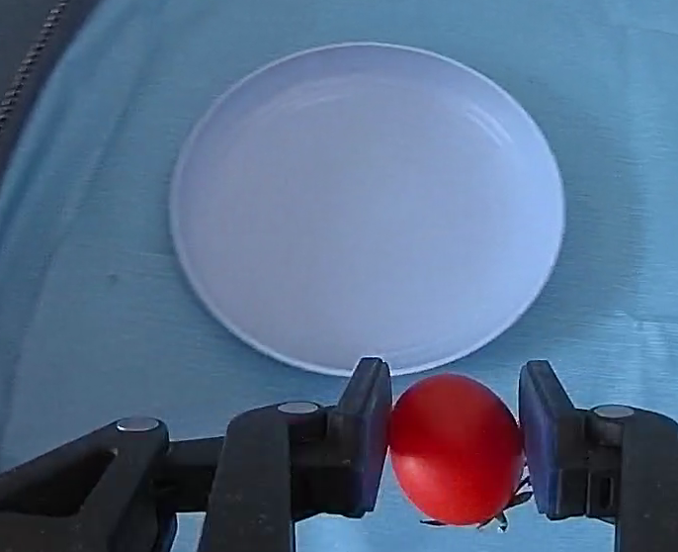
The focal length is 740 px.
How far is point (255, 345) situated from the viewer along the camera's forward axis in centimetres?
32.0

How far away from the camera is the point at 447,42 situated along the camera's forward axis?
431mm

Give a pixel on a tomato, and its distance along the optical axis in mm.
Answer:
(455, 463), 131 mm

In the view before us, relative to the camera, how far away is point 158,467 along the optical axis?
9.6 cm

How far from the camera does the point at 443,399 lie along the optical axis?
5.41 inches

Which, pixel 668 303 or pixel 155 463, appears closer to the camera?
pixel 155 463

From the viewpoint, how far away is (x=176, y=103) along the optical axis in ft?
1.366

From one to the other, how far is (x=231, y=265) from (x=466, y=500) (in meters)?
0.242

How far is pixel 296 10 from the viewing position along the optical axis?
444mm

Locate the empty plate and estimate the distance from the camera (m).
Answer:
[243,220], 0.369 m

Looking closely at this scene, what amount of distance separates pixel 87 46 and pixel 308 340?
9.12 inches

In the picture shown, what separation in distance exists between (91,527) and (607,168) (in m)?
0.371

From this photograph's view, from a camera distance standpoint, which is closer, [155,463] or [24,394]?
[155,463]

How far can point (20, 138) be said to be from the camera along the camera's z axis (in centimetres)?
39.0

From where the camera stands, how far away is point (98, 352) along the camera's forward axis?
0.348m

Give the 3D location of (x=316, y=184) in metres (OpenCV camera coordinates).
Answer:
(-0.012, -0.047, 0.381)

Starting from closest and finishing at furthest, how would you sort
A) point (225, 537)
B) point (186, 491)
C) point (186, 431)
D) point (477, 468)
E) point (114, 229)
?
point (225, 537)
point (186, 491)
point (477, 468)
point (186, 431)
point (114, 229)

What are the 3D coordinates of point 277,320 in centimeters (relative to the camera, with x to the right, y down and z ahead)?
(-2.9, 2.1, 34.7)

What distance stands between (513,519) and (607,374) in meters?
0.084
